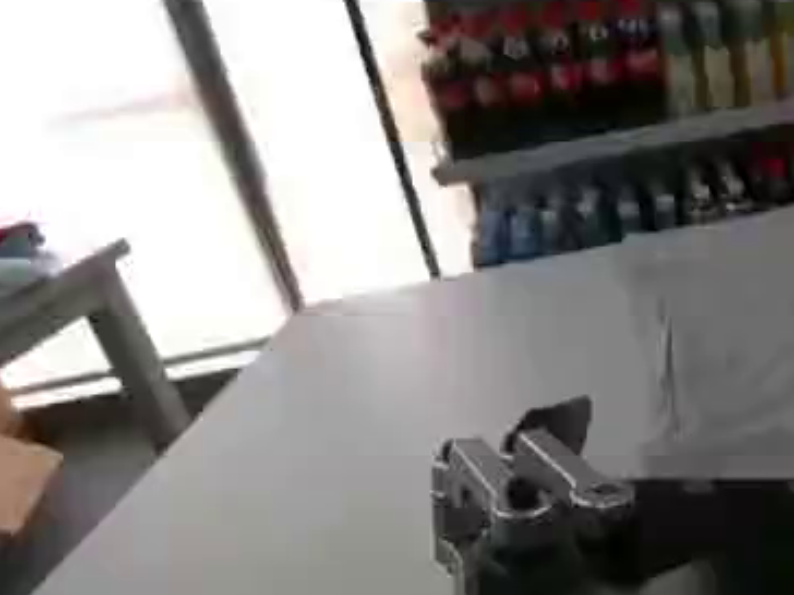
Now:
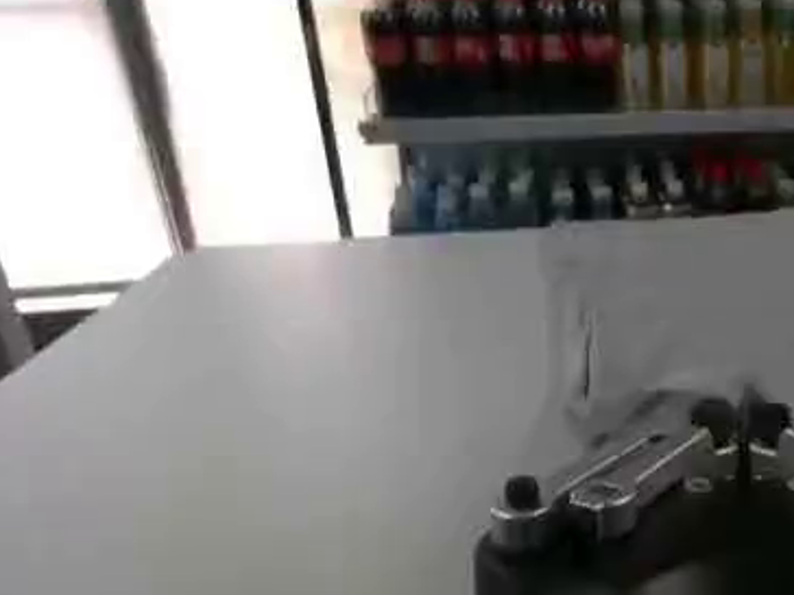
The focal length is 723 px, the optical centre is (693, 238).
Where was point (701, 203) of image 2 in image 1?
[762, 198]
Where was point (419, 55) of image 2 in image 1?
[478, 96]
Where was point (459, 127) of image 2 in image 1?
[524, 158]
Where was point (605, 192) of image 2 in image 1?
[668, 201]
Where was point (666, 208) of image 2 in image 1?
[729, 207]
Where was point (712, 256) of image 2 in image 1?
[773, 248]
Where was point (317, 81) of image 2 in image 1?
[390, 135]
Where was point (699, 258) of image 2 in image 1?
[761, 252]
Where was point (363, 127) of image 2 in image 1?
[435, 171]
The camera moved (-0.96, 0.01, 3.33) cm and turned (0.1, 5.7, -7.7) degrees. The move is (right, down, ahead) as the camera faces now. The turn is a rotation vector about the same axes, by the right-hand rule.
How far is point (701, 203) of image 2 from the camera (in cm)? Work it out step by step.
In image 1: (762, 198)
Lens distortion: small
Without the rotation = (762, 198) rotated by (-0.1, -5.7, 7.7) degrees = (695, 204)
Disparity in x = 695 − 701 = -6 px, too small to triangulate
Depth by eye ≈ 141.0 cm
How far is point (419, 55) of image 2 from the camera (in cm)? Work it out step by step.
In image 1: (478, 96)
Lens distortion: small
Without the rotation = (478, 96) rotated by (-0.1, -5.7, 7.7) degrees = (419, 59)
Disparity in y = 59 − 55 = 4 px, too small to triangulate
Depth by eye ≈ 123.3 cm
